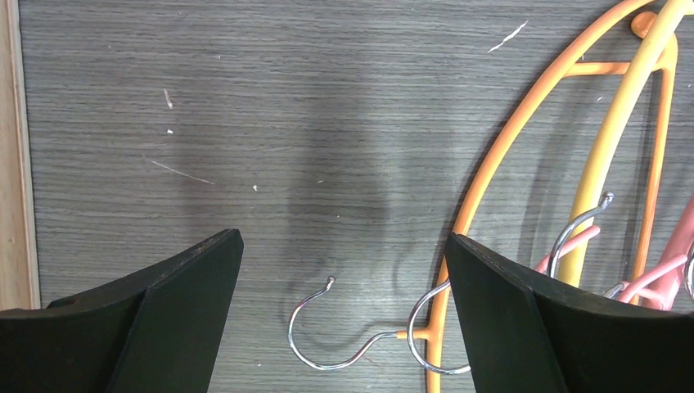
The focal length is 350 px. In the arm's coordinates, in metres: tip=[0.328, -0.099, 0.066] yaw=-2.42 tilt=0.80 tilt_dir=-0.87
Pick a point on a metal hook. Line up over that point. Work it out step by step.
Metal hook: at (389, 335)
Going straight down, the gripper lands at: (340, 223)
Error right in the image ~ 0.027 m
Error up in the image ~ -0.063 m
Image right, in the arm's axes = (cos(yaw), sin(yaw)) = (cos(-2.42), sin(-2.42)) = (-0.751, -0.661)
Image up, in the arm's axes = (-sin(yaw), cos(yaw)) = (0.661, -0.751)
Move = error right * image right + error up * image up = 0.027 * (-0.751, -0.661) + (-0.063) * (0.661, -0.751) = (-0.062, 0.029) m
Target = tip + move = (0.328, -0.099) + (-0.062, 0.029) = (0.266, -0.070) m
Distance to move = sqrt((-0.062)**2 + 0.029**2) = 0.068 m
Already lined up (within 0.02 m)? 0.068 >= 0.02, so no
